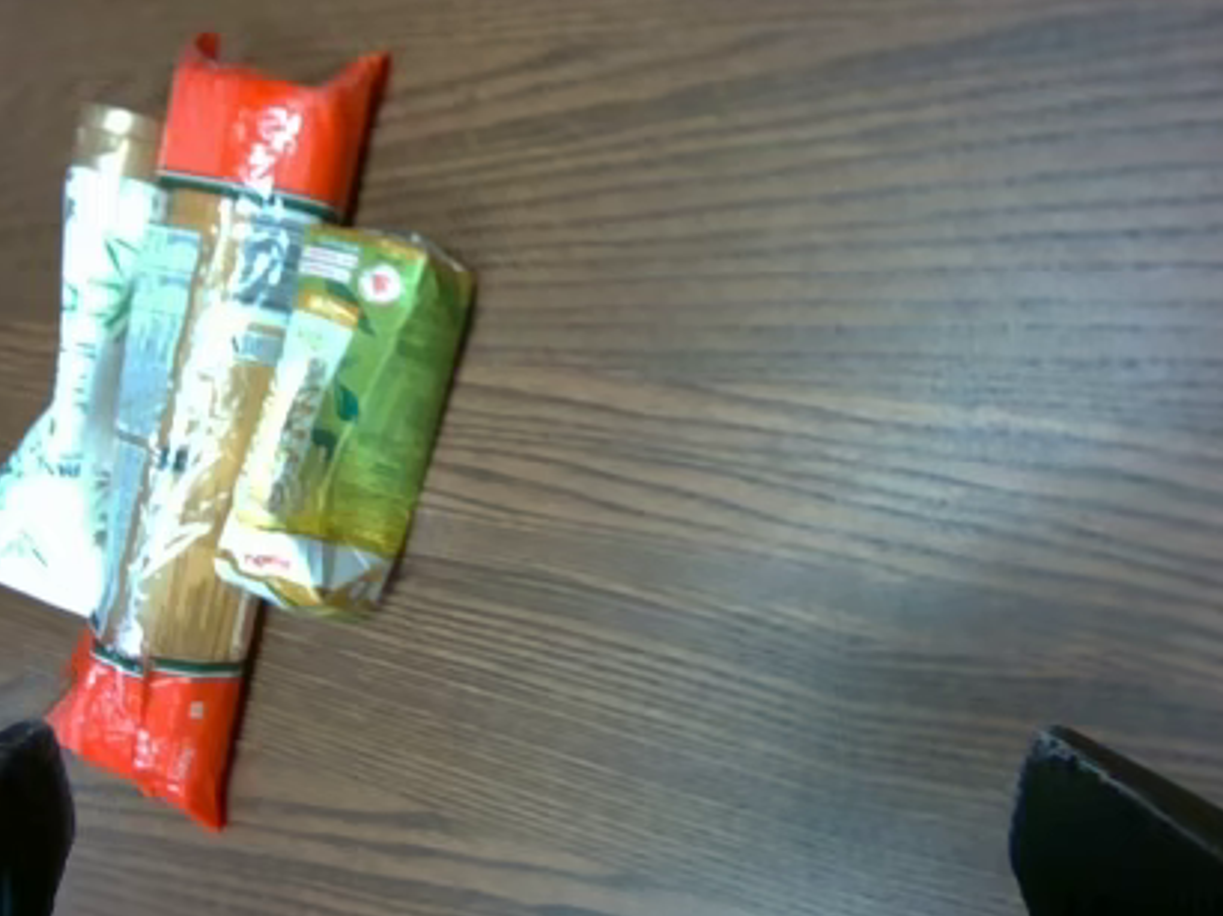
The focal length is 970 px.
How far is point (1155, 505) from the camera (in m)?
0.27
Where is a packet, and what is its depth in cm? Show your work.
Location: (28, 532)
Edges: (12, 585), (154, 173)
Apparent span = sqrt((154 - 12)**2 + (585 - 173)**2) = 436 px
Actual span ~ 18.8 cm
Distance from the camera = focal length * actual span / apparent span = 970 * 18.8 / 436 = 41.8 cm
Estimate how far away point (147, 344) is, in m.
0.37
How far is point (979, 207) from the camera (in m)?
0.29
